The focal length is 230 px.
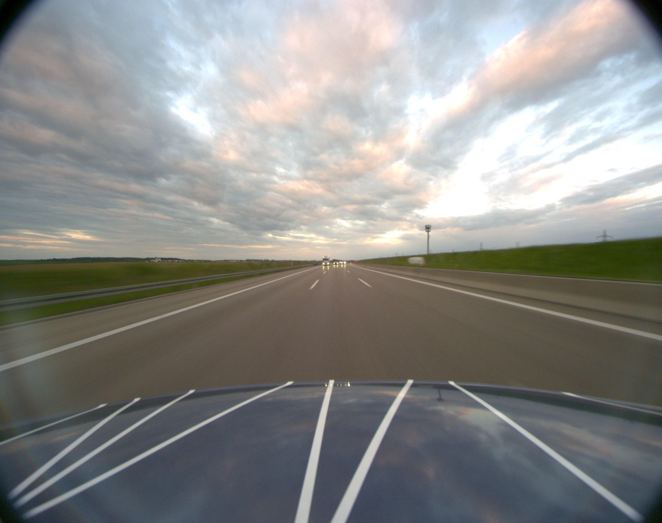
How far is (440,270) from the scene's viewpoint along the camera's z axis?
1672 cm

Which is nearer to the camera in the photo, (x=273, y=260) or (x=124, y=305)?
(x=124, y=305)

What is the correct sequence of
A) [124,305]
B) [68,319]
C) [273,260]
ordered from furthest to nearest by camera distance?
1. [273,260]
2. [124,305]
3. [68,319]

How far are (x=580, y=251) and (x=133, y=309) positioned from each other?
4537 cm

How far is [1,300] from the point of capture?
26.6 ft

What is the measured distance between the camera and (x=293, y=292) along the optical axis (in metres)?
13.0

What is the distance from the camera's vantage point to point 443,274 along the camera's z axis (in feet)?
49.2

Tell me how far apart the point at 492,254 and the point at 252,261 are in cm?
4604

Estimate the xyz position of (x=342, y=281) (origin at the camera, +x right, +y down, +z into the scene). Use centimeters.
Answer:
(96, 164, 1879)

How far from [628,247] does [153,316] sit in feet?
140

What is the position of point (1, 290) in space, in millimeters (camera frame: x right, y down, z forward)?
(-11700, 1028, 8313)

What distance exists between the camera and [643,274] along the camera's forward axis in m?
21.3

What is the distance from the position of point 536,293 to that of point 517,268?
35.5 m

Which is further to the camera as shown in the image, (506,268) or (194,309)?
(506,268)

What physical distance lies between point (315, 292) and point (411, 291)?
5024mm

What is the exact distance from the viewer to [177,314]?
8014mm

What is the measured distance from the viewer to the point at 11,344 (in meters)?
5.32

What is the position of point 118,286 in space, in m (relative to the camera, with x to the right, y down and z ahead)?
(-11.35, 1.32, 12.47)

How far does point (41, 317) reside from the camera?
7226 millimetres

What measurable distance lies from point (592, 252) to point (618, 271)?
655 cm

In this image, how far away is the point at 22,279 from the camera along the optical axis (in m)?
9.25

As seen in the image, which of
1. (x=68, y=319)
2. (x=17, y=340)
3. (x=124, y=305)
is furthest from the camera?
(x=124, y=305)

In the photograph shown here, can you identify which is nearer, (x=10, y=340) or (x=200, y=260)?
(x=10, y=340)
